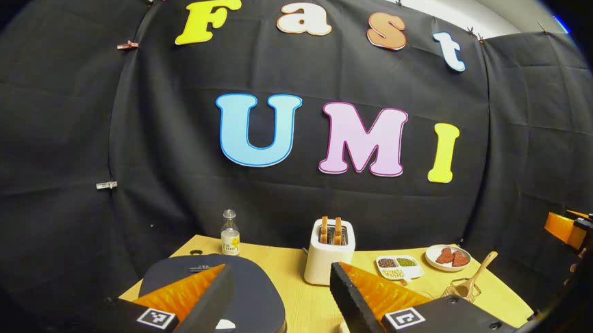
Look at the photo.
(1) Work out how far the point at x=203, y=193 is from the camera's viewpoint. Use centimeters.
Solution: 82
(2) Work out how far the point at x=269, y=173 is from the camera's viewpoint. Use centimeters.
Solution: 82
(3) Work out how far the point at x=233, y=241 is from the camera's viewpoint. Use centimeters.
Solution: 67
